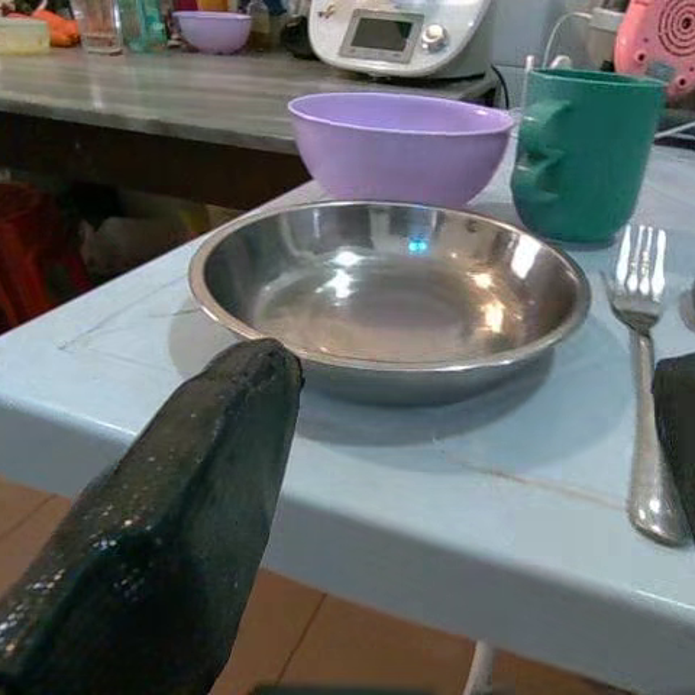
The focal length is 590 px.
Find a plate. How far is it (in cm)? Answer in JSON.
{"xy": [390, 294], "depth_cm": 27.6}
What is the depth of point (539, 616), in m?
0.153
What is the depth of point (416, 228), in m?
0.302
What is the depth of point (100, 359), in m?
0.219
